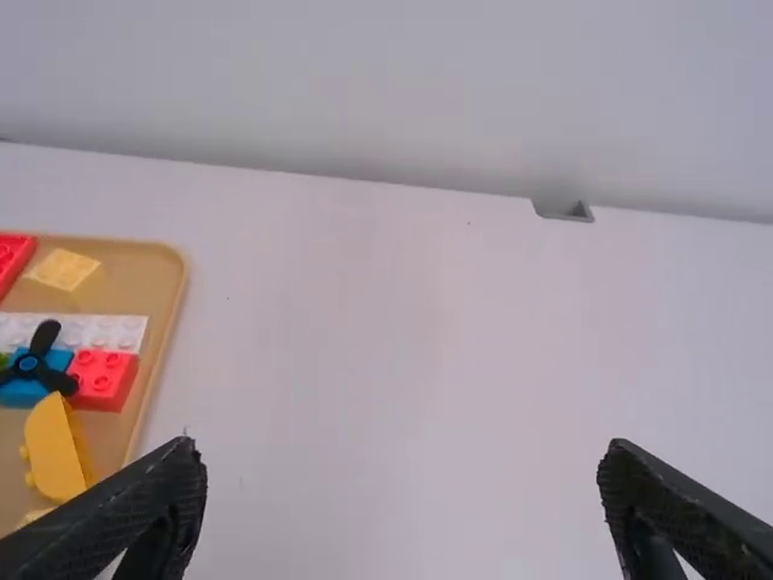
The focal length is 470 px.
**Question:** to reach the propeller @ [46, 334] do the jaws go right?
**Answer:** No.

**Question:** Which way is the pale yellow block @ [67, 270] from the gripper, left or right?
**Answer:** Confirmed: left.

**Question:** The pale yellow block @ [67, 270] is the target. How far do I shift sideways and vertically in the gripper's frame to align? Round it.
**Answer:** The gripper should go 24 cm to the left and 6 cm down.

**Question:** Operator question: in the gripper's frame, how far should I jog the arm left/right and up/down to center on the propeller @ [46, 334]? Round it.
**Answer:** To line the gripper up with the propeller @ [46, 334] in its own frame, it should move 22 cm to the left and 8 cm down.

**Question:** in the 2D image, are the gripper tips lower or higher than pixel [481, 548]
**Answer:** In the 2D image, the gripper tips appear higher than pixel [481, 548].

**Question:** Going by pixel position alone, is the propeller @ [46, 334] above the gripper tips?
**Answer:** Yes.

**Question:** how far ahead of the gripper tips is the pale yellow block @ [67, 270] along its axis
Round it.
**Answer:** 24 cm.

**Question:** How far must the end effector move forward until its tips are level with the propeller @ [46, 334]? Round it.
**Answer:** The propeller @ [46, 334]: 18 cm.

